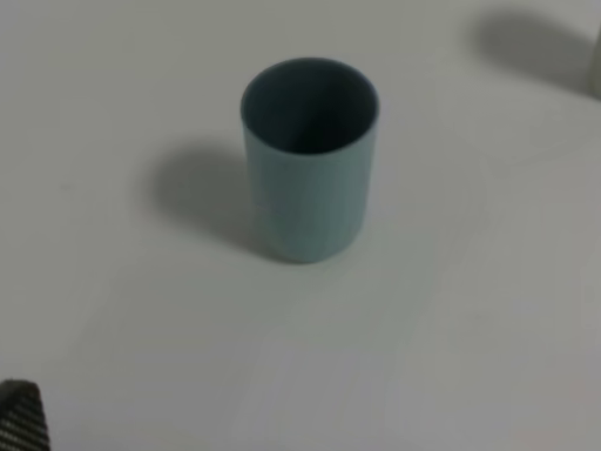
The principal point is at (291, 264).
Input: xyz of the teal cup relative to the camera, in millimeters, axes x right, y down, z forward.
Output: (9, -76, 353)
